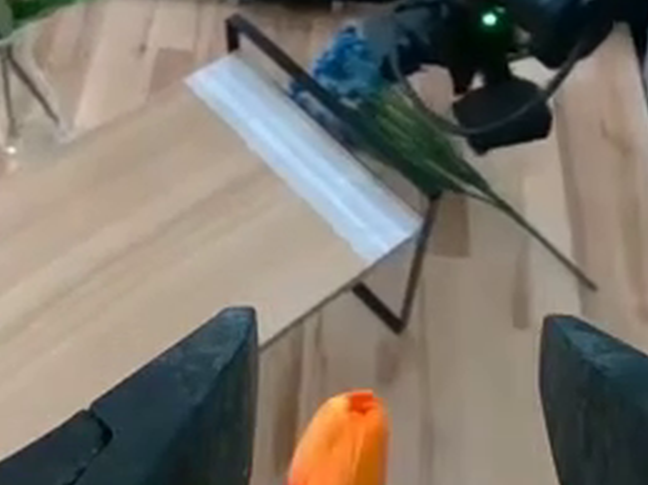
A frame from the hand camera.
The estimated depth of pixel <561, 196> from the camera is 716 mm.
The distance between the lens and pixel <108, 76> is 766 mm.
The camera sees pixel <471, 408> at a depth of 604 mm.
